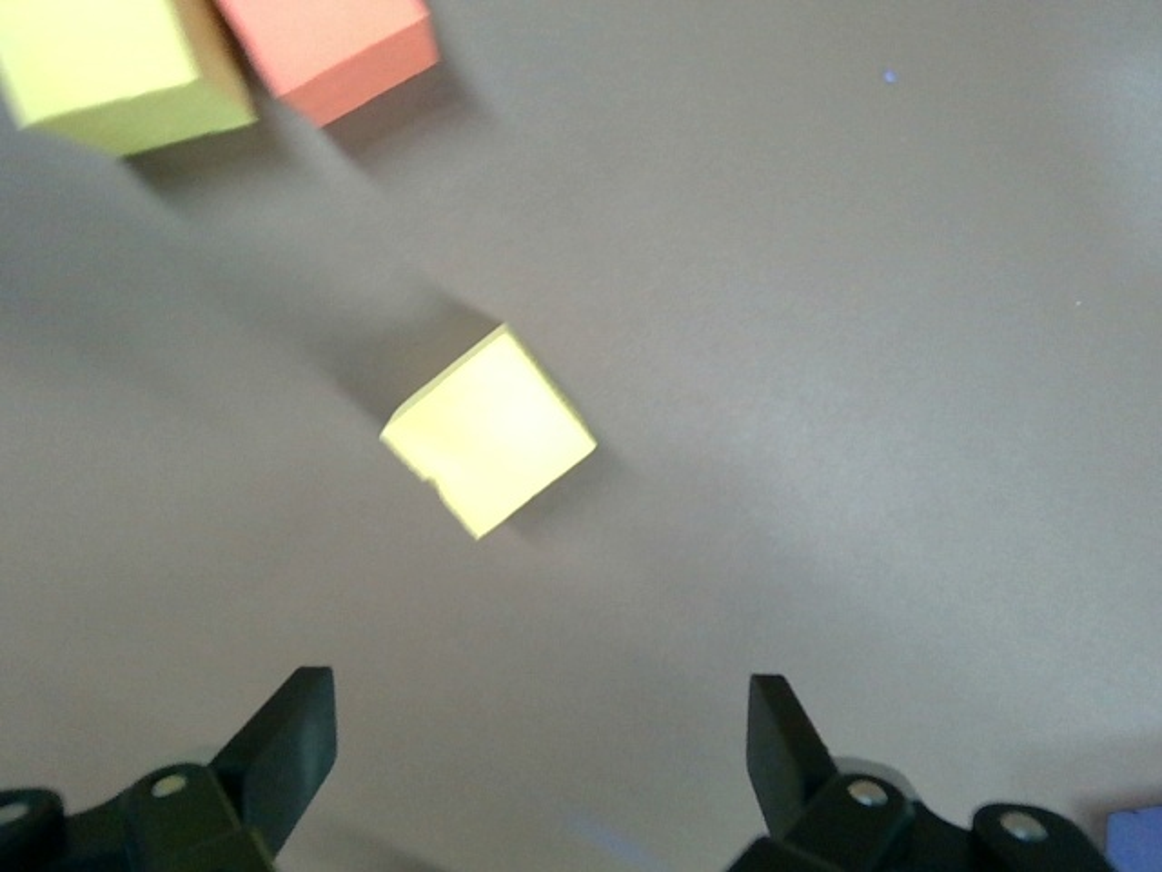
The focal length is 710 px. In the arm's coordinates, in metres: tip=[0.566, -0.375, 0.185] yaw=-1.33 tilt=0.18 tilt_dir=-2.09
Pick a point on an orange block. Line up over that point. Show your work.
Orange block: at (324, 55)
Going straight down, the gripper lands at: (516, 491)
Offset right in the image ≈ -0.063 m
Offset up in the image ≈ 0.177 m
Image right, in the arm's axes = (cos(yaw), sin(yaw)) = (cos(-1.33), sin(-1.33)) = (0.238, -0.971)
Image up, in the arm's axes = (-sin(yaw), cos(yaw)) = (0.971, 0.238)
Move = offset right × image right + offset up × image up = -0.063 × (0.238, -0.971) + 0.177 × (0.971, 0.238) = (0.157, 0.103) m
Goal = tip + move = (0.566, -0.375) + (0.157, 0.103) = (0.723, -0.272) m
Length of the move = √(0.157² + 0.103²) = 0.188 m
Already lined up (within 0.02 m)? 0.188 ≥ 0.02, so no
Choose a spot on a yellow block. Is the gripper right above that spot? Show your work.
Yellow block: at (485, 431)
Going straight down, the gripper lands at: (516, 491)
Offset right in the image ≈ -0.013 m
Offset up in the image ≈ 0.041 m
Image right, in the arm's axes = (cos(yaw), sin(yaw)) = (cos(-1.33), sin(-1.33)) = (0.238, -0.971)
Image up, in the arm's axes = (-sin(yaw), cos(yaw)) = (0.971, 0.238)
Move = offset right × image right + offset up × image up = -0.013 × (0.238, -0.971) + 0.041 × (0.971, 0.238) = (0.037, 0.022) m
Goal = tip + move = (0.566, -0.375) + (0.037, 0.022) = (0.603, -0.353) m
Length of the move = √(0.037² + 0.022²) = 0.043 m
Lined up (within 0.02 m)? 0.043 ≥ 0.02, so no
